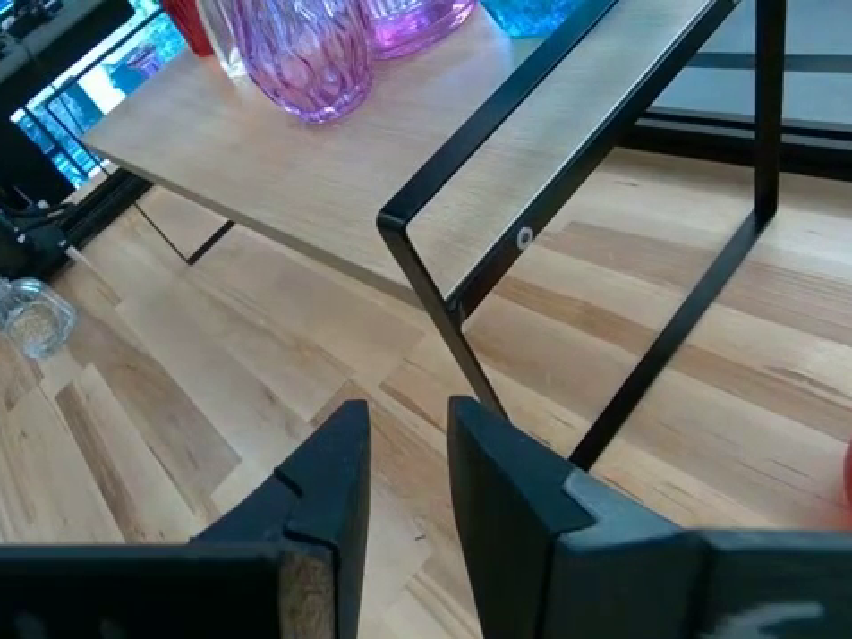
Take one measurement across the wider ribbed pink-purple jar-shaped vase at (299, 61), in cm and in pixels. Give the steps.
Real span ~ 5.7 cm
Edges: (244, 61), (371, 61)
Span in pixels = 371 - 244 = 127 px
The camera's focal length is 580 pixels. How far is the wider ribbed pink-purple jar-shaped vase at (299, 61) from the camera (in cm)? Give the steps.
Depth = focal length * real span / span in pixels = 580 * 5.7 / 127 = 26.0 cm
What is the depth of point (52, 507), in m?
0.421
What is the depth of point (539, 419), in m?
0.294
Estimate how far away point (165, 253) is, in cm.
58.9
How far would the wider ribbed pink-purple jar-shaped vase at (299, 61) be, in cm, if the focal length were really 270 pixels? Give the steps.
Depth = focal length * real span / span in pixels = 270 * 5.7 / 127 = 12.1 cm
